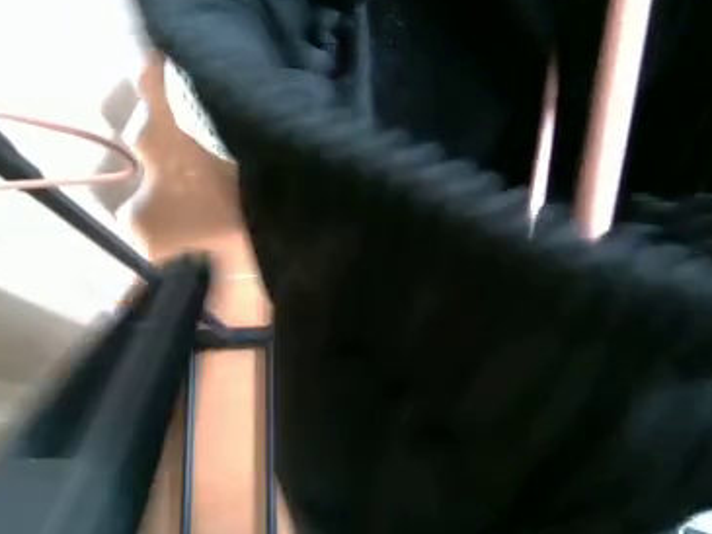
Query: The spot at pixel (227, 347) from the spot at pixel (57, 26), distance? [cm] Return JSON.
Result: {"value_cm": 66}
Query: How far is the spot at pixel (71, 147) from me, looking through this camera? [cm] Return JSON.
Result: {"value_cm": 119}
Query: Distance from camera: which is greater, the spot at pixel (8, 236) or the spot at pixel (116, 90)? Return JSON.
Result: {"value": "spot at pixel (116, 90)"}
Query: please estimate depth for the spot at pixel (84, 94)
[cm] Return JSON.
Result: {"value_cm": 123}
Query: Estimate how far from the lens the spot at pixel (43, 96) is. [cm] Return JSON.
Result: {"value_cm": 107}
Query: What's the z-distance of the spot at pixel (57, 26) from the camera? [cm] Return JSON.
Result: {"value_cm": 115}
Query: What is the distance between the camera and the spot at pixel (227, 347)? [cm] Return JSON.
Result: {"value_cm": 131}
